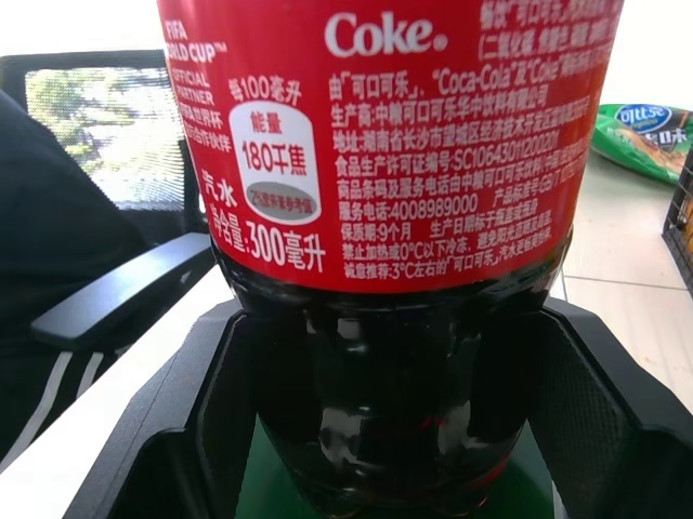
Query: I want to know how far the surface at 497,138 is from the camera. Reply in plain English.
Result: The depth of the surface at 497,138 is 5.2 centimetres.
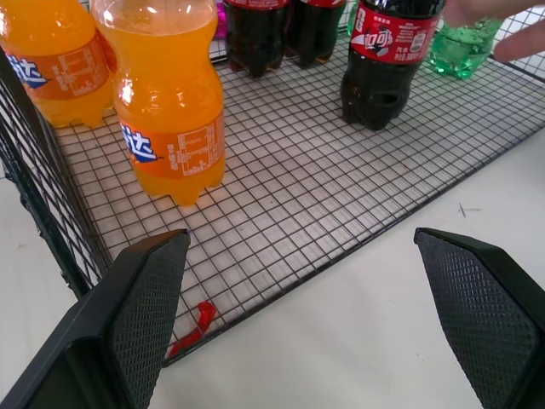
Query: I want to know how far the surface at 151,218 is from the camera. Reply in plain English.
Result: The depth of the surface at 151,218 is 23.2 centimetres.
